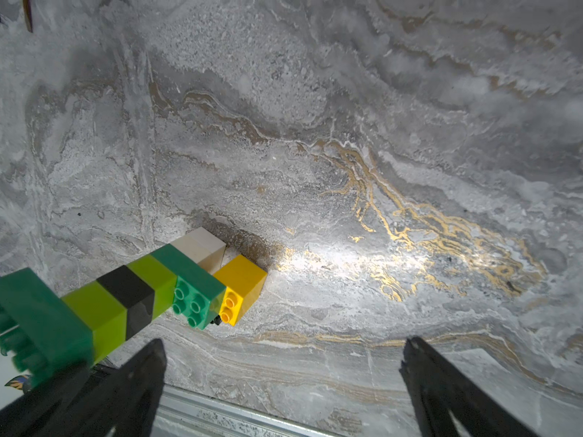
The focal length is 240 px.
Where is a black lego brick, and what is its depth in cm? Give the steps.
Location: (123, 284)
Edges: (117, 268), (145, 326)
Size in pixels = √((145 - 117)² + (326 - 268)²) = 64 px
True size ≈ 4.2 cm
Depth = focal length × true size / size in pixels = 240 × 4.2 / 64 = 15.8 cm
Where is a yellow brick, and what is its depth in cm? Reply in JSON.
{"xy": [239, 275], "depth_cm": 20.2}
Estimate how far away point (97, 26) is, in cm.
22.5
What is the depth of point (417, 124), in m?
0.145
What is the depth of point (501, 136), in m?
0.131
